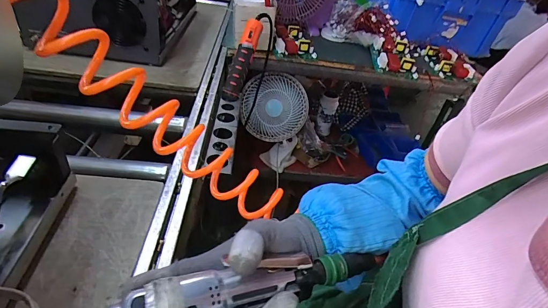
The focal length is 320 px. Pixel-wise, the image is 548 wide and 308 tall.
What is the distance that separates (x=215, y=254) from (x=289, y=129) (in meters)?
0.732

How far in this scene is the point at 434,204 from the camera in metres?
0.337

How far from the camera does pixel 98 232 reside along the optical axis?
0.407m

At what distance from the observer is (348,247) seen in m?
0.308

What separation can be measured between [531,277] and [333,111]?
112.5 cm

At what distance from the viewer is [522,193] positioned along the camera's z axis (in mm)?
192

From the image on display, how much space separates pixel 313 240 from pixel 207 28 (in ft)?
2.809

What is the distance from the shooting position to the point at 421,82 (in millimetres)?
905

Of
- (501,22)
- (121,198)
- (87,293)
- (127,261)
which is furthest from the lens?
(501,22)

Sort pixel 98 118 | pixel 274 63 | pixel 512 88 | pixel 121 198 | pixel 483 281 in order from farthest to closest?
pixel 274 63, pixel 98 118, pixel 121 198, pixel 512 88, pixel 483 281

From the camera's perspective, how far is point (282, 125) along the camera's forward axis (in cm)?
96.8

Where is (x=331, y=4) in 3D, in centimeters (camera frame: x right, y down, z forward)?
(17.8, -46.7, 99.0)

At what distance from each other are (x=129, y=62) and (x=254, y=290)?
667mm

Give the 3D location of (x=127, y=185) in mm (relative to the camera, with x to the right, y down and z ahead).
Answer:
(-216, 46, 469)

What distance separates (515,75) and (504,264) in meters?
0.133

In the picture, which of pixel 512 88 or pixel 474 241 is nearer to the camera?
pixel 474 241

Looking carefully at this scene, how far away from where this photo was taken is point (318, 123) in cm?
127.1

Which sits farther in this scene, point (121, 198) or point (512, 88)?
point (121, 198)

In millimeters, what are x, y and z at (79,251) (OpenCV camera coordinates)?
(-236, 118, 385)

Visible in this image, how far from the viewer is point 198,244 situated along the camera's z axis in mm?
1193

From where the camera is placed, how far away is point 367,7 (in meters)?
0.971

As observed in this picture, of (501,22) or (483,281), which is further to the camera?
(501,22)

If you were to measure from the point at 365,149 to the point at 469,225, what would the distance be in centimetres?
97.1
